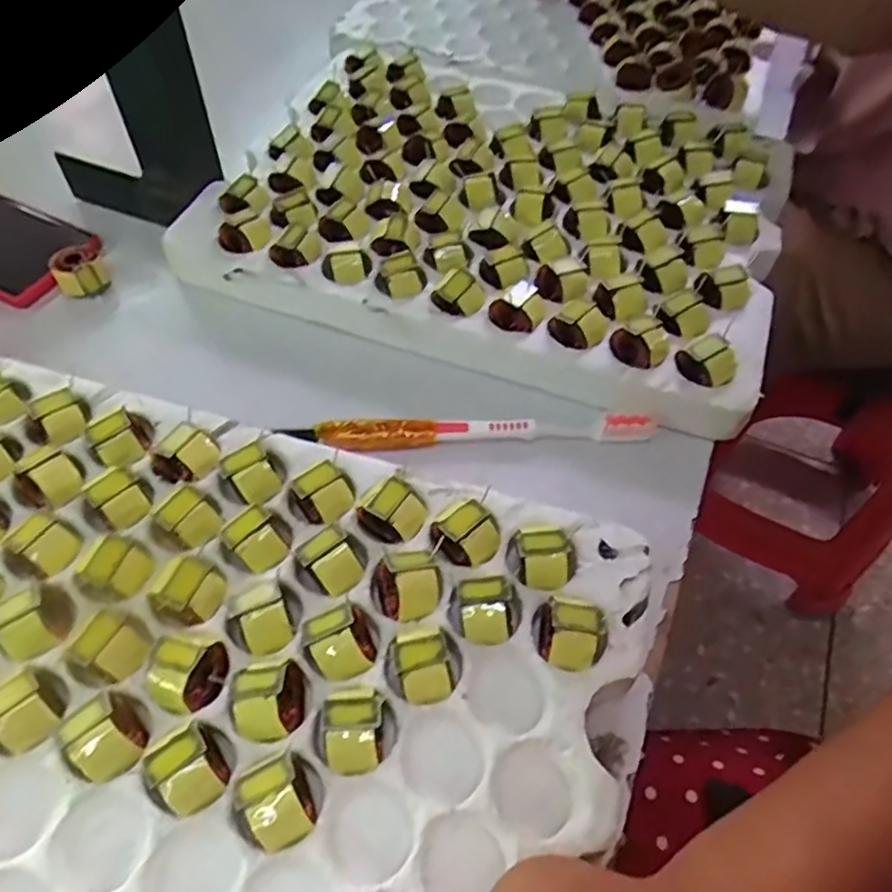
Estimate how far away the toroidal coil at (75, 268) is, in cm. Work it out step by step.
Edges: (69, 246), (90, 296)
Actual size ≈ 3.6 cm
Size in the image = √((90 - 69)² + (296 - 246)²) = 54 px
Focal length ≈ 680 px
Depth = focal length × actual size / size in the image = 680 × 3.6 / 54 = 45.3 cm
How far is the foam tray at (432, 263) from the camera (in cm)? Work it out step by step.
Edges: (168, 228), (758, 397)
Actual size ≈ 43.8 cm
Size in the image = √((758 - 168)² + (397 - 228)²) = 614 px
Depth = focal length × actual size / size in the image = 680 × 43.8 / 614 = 48.5 cm
